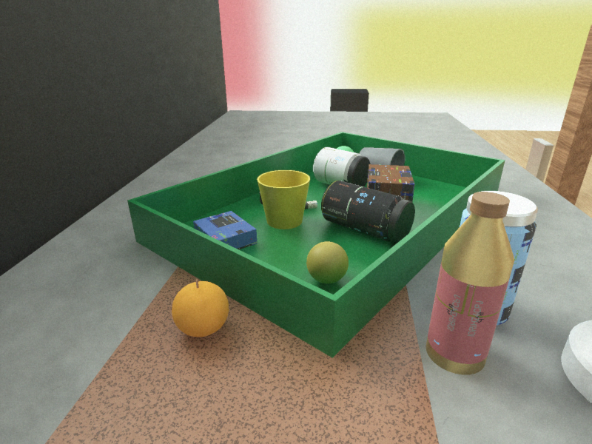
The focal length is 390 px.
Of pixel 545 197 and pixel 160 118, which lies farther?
pixel 160 118

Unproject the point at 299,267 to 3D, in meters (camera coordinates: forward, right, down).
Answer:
(0.566, 0.005, 0.067)

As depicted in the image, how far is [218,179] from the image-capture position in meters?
0.735

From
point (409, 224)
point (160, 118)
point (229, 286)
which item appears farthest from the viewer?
point (160, 118)

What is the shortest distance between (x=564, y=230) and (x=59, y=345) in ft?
2.554

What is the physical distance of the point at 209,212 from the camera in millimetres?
739

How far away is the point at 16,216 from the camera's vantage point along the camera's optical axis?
597 millimetres

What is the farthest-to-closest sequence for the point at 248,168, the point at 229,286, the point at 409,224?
the point at 248,168 > the point at 409,224 > the point at 229,286

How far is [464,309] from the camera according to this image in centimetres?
36.0

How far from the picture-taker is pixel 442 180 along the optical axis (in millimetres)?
882

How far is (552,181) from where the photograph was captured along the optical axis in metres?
2.211

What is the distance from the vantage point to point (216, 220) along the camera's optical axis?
645 mm

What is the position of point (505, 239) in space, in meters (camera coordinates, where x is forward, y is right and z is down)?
(0.341, 0.185, 0.015)

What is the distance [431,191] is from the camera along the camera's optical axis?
833mm

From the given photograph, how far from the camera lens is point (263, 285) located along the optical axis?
45.0 cm

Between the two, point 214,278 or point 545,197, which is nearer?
point 214,278

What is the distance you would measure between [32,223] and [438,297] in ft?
2.047

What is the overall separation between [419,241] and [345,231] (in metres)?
0.166

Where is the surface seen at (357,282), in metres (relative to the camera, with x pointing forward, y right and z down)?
(0.408, 0.064, 0.063)

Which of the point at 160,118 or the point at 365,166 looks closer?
the point at 365,166

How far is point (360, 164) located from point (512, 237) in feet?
1.430

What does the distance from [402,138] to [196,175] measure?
68.8 cm

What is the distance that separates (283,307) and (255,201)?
381 mm
